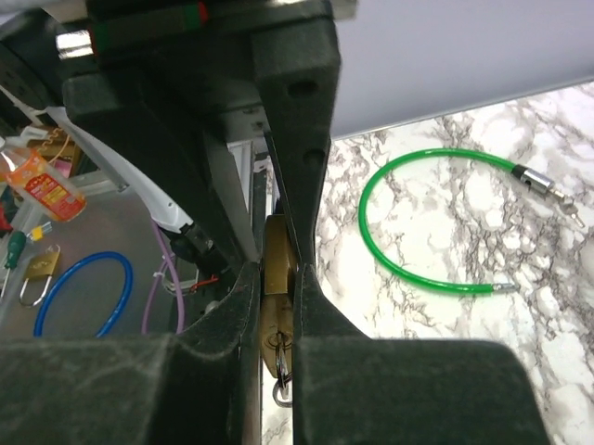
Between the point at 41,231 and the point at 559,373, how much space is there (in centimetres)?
93.6

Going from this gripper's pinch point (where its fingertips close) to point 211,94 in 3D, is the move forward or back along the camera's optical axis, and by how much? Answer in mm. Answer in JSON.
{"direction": "back", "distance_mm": 32}

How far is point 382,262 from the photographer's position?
0.52 metres

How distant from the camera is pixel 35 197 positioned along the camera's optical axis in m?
0.71

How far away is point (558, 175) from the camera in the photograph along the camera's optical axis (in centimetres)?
54.1

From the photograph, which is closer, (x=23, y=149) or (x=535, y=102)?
(x=535, y=102)

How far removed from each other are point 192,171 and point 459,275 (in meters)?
0.46

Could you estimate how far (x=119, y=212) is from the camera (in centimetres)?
75.0

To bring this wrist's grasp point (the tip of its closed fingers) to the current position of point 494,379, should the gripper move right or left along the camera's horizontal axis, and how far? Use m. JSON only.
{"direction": "right", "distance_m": 0.023}

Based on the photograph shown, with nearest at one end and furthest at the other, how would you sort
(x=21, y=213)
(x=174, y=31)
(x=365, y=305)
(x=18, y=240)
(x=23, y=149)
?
(x=174, y=31) → (x=365, y=305) → (x=23, y=149) → (x=18, y=240) → (x=21, y=213)

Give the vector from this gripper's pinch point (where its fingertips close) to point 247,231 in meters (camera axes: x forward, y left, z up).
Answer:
(0.014, 0.017, 0.017)

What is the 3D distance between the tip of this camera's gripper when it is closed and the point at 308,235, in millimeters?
18

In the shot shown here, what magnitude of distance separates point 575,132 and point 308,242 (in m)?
0.64

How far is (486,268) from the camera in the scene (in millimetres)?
486

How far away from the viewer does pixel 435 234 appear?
1.763 feet

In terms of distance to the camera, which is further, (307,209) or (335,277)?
(335,277)

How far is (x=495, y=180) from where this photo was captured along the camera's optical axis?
56.6cm

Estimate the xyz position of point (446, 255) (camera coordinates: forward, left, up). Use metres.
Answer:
(0.513, -0.208, -0.044)

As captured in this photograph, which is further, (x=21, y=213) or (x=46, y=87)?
(x=21, y=213)

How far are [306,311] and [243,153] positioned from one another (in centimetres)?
71.2

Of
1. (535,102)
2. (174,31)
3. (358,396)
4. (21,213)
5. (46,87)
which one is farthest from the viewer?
(21,213)

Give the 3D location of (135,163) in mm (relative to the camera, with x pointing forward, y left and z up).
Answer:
(114, 51, 19)

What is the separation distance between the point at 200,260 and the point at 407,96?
49.5cm

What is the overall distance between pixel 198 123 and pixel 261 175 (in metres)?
0.60

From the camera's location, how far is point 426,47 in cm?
63.3

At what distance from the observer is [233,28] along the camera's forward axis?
8.8 centimetres

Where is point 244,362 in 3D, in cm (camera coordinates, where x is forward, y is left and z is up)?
(7.8, 1.2, -2.9)
